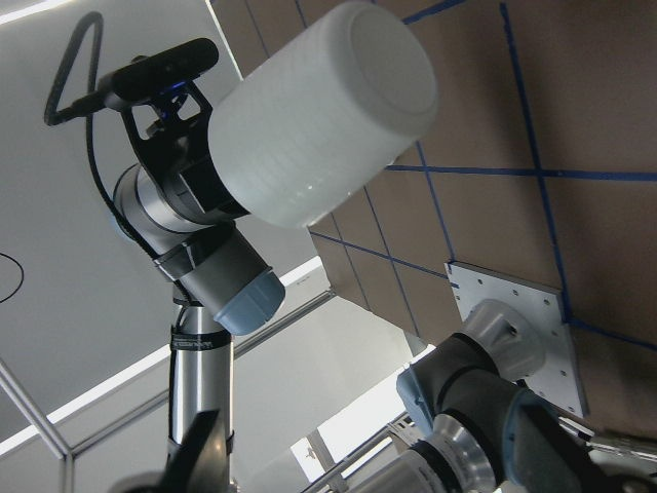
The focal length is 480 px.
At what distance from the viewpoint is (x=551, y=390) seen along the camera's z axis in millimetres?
839

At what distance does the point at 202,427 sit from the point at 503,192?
2.152 feet

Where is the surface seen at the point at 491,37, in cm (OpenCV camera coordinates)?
(19.8, -25.8, 58.8)

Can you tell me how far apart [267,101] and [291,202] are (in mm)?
54

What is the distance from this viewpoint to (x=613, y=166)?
1.759 feet

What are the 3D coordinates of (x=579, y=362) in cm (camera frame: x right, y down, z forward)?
(39.2, 18.2, 75.0)

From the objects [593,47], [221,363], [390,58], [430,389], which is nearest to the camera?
[390,58]

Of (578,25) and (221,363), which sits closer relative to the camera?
(578,25)

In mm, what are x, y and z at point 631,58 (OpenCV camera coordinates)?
(293, -184, 462)

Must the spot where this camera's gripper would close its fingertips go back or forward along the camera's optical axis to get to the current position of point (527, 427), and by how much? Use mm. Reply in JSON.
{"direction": "back", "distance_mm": 25}

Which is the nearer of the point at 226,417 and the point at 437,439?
the point at 226,417

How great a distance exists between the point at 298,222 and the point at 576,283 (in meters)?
0.54

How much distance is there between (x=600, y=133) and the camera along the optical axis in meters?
0.53

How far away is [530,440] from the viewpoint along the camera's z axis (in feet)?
0.44

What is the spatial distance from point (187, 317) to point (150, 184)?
0.22 meters

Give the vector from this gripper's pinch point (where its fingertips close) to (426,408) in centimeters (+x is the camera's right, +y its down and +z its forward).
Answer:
(13.5, 19.0, 57.1)

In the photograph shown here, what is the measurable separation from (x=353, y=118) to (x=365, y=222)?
0.93 meters

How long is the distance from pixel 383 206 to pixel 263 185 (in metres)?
0.80

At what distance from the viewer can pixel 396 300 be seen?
1.23 meters

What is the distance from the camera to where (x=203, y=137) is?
1.061 feet

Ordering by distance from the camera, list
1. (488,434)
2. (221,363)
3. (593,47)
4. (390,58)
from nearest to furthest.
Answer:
(390,58) → (593,47) → (221,363) → (488,434)

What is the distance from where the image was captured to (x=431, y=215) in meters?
0.90

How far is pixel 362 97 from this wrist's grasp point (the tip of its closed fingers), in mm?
139

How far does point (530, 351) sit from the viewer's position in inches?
31.25

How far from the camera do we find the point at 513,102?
1.997 feet

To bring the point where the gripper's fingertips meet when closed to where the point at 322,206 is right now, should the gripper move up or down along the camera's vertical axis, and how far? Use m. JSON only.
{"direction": "up", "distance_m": 0.080}

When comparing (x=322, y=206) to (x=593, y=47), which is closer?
(x=322, y=206)
